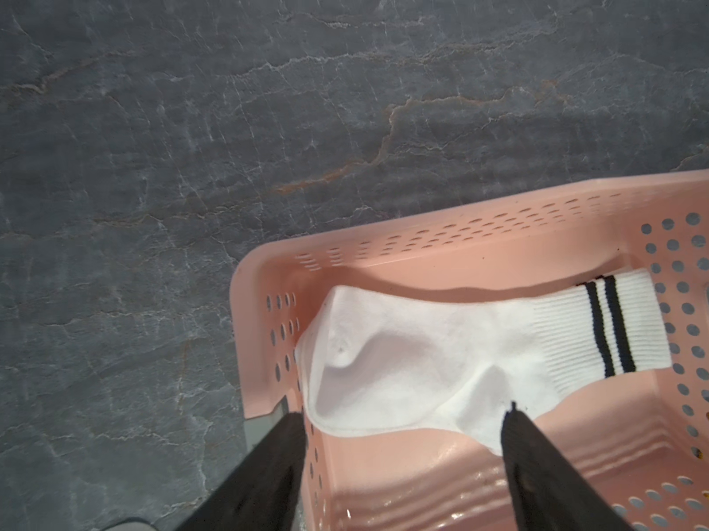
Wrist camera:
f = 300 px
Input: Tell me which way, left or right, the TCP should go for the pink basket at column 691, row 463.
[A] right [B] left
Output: A
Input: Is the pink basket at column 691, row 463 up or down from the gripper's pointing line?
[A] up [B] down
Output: B
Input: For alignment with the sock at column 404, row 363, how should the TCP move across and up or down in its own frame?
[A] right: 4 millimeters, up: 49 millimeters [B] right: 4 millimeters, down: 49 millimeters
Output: B
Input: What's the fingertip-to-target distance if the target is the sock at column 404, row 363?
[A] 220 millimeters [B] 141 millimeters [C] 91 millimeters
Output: C
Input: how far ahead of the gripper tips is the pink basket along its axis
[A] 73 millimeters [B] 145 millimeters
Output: A
